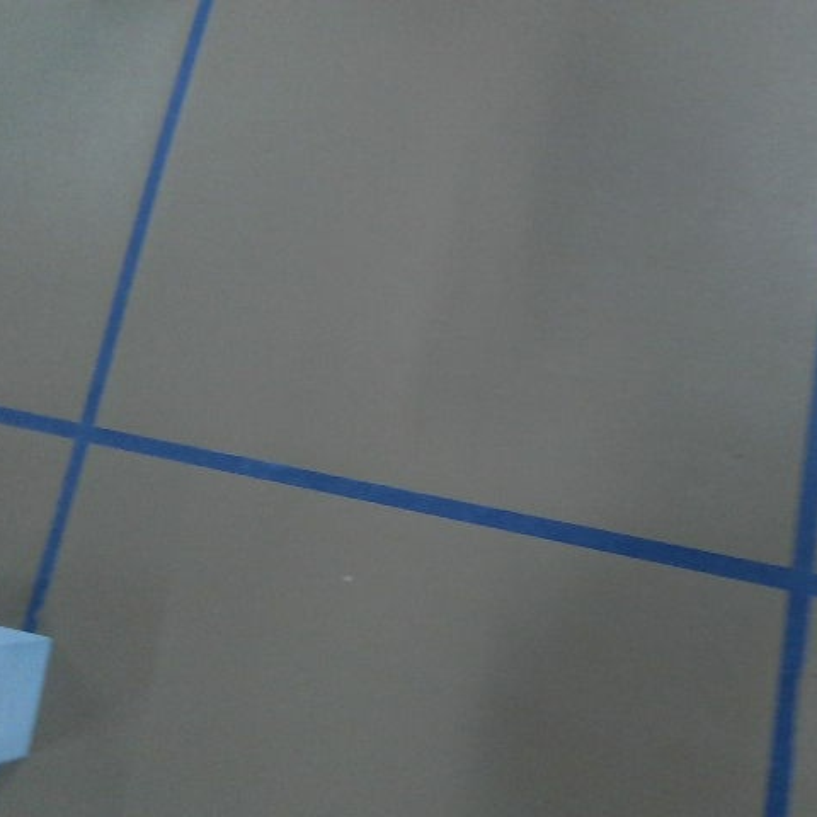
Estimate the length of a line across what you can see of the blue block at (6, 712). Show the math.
Physical span ≈ 6.6 cm
Edge pixels: (6, 628), (6, 759)
Apparent span = 759 - 628 = 131 px
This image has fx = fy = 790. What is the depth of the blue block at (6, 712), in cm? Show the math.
Distance = focal length · physical span / apparent span = 790 · 6.6 / 131 = 39.8 cm
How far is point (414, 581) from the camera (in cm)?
39.1
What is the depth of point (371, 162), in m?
0.450
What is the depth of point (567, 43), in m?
0.440
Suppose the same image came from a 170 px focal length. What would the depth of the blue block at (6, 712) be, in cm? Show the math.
Distance = focal length · physical span / apparent span = 170 · 6.6 / 131 = 8.6 cm
